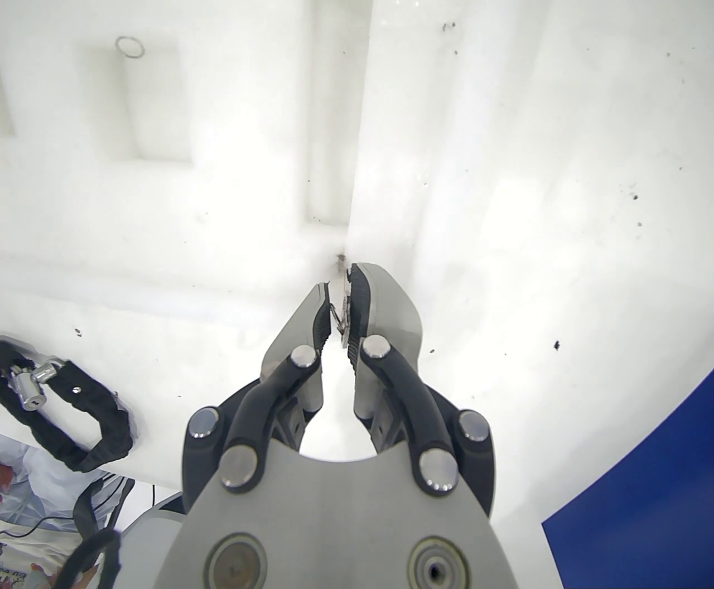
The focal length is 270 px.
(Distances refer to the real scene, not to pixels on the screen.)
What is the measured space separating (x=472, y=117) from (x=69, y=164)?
0.624 ft

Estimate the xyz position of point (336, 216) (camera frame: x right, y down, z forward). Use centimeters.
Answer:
(-0.5, -3.3, 12.8)

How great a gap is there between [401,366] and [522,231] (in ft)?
0.403

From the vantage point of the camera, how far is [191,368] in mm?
237

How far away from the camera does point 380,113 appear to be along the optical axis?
10.5 centimetres

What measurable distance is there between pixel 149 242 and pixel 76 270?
5.9 centimetres

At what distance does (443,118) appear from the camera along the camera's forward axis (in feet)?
0.342

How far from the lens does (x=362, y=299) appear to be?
10.8cm

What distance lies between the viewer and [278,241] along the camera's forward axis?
135 millimetres

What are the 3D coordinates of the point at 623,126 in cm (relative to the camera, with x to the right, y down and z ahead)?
(13.9, -8.0, 11.7)

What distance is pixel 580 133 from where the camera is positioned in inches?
4.80

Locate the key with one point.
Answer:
(340,322)

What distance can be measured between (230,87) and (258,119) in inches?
0.61

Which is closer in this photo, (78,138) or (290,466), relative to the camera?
(290,466)

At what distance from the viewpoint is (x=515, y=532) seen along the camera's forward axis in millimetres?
339

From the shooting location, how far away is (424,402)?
71 millimetres

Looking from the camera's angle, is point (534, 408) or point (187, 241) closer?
point (187, 241)
